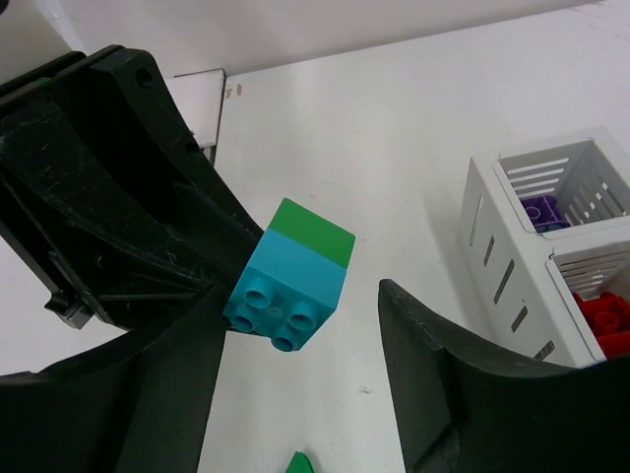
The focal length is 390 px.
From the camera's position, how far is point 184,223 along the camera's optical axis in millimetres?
178

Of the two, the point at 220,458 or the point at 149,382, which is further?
the point at 220,458

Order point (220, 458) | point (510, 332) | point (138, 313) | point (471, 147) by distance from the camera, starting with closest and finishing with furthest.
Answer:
point (138, 313)
point (510, 332)
point (220, 458)
point (471, 147)

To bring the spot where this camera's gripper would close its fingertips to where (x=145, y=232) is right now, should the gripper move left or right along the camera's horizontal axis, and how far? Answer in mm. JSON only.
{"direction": "left", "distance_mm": 57}

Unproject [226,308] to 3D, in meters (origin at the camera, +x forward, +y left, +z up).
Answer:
(0.136, 0.032, -0.024)

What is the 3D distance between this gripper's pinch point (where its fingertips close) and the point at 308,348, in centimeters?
25.9

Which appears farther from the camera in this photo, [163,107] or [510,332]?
[510,332]

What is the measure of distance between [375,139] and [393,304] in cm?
44.3

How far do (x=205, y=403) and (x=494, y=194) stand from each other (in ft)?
0.850

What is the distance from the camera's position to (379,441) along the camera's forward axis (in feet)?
1.100

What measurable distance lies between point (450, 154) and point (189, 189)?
40.6 cm

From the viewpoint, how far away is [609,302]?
280 mm

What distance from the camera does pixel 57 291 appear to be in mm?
164

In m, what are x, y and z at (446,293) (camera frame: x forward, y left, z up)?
(0.395, -0.132, -0.055)

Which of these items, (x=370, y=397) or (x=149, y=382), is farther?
(x=370, y=397)

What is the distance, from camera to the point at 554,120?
1.598 ft

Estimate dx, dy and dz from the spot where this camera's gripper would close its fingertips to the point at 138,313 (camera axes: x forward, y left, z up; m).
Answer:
(0.026, 0.076, -0.014)

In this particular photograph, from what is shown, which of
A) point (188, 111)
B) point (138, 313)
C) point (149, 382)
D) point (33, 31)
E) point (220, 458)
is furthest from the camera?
point (188, 111)

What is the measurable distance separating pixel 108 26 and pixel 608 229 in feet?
2.368

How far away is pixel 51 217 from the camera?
0.438 feet

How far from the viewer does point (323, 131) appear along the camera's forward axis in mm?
558

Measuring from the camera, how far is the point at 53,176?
119 mm

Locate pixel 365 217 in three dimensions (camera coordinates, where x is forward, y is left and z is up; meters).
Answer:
(0.465, -0.058, 0.026)

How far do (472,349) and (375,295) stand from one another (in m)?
0.332

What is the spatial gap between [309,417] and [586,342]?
9.23 inches

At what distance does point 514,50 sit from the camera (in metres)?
0.572

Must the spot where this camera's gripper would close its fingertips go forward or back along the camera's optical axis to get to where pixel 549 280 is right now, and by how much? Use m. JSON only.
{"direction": "forward", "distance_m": 0.102}
